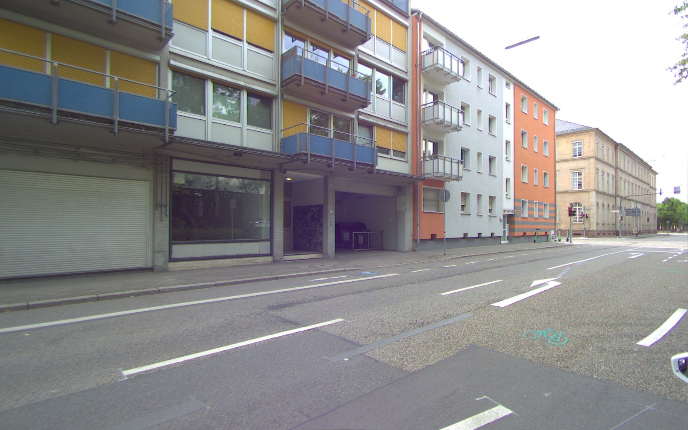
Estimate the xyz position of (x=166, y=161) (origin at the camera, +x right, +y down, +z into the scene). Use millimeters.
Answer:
(-5380, -1616, 10509)

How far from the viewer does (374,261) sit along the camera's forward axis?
46.0ft

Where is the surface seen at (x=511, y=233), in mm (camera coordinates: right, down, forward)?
(13017, 1169, 27882)

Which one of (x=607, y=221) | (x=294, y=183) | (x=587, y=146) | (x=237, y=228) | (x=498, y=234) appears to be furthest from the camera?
(x=607, y=221)

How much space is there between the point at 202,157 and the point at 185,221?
33.9ft

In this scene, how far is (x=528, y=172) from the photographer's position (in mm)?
30042

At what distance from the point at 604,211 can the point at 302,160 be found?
183ft

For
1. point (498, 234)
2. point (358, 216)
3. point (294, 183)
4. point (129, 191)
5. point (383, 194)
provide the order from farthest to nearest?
point (498, 234)
point (358, 216)
point (383, 194)
point (294, 183)
point (129, 191)

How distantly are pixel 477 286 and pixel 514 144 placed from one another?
914 inches

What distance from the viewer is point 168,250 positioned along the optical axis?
35.0ft

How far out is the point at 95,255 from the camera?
9489mm

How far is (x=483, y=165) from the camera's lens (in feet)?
79.7

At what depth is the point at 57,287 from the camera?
7.74 meters

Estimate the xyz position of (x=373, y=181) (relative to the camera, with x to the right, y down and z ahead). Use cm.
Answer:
(136, -175, 1769)

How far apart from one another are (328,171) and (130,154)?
7.27m

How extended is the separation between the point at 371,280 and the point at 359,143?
264 inches

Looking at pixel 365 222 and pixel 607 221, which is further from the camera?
pixel 607 221

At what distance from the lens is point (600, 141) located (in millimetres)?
49809

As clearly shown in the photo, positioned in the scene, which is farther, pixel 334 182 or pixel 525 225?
pixel 525 225

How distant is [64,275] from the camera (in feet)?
29.5

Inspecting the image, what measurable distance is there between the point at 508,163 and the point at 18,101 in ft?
91.2

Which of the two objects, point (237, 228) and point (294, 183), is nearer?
point (237, 228)

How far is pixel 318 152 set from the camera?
41.8 ft
